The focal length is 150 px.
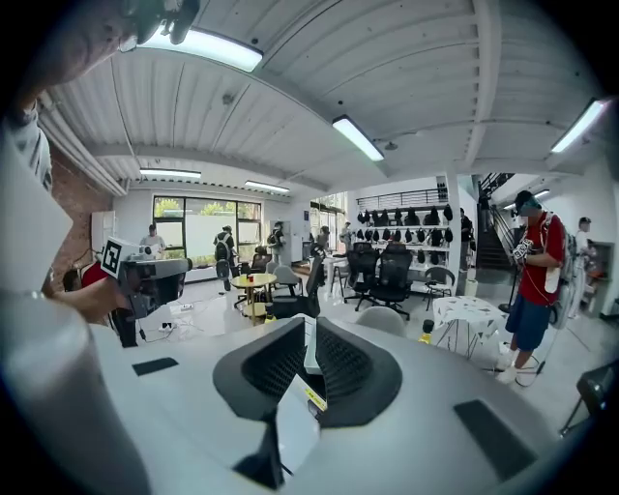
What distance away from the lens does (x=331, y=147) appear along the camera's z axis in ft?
7.783

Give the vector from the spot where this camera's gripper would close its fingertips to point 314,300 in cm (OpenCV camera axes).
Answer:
(6.1, 53.8, 144.2)

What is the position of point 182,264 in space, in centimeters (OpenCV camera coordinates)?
(-22.8, 3.2, 21.0)

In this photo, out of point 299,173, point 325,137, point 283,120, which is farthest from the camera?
point 299,173

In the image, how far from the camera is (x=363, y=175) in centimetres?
359.3

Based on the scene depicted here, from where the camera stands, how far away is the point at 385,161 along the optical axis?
274.4 centimetres

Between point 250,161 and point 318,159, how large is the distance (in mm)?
1475

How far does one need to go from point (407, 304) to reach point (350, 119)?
300.5 cm

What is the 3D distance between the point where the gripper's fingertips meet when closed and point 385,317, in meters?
0.928

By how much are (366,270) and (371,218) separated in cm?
150.9

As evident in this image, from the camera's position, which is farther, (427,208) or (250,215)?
(250,215)

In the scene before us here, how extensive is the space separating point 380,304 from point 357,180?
3.261 meters

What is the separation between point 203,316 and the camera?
6.478 ft

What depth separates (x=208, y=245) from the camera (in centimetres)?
400.5

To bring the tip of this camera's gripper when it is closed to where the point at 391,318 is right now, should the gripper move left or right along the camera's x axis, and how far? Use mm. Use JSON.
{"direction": "right", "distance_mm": 507}

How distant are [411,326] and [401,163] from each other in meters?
3.251

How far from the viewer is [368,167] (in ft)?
10.202

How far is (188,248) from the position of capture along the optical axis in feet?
11.733

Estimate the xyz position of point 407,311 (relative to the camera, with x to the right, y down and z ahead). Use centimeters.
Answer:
(162.2, 108.4, 203.6)

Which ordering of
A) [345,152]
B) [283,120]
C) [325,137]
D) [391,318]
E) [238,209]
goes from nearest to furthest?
[391,318]
[283,120]
[325,137]
[345,152]
[238,209]

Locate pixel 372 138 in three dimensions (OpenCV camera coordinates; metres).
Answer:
(1.063, -1.825, 2.020)

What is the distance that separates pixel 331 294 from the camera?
10.045 ft

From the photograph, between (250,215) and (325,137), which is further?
(250,215)

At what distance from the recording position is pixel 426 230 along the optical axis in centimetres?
239.2

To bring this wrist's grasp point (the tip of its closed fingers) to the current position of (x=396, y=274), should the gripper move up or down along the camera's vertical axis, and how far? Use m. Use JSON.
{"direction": "down", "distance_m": 0.390}

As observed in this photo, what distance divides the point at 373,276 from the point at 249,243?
166.61 inches

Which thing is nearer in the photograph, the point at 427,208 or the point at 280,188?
the point at 427,208
